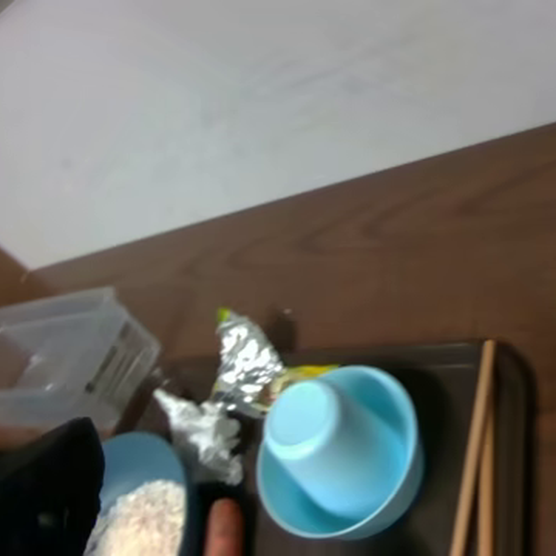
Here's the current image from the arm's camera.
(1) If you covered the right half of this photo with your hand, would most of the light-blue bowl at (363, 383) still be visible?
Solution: no
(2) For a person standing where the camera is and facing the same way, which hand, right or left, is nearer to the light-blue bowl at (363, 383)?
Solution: right
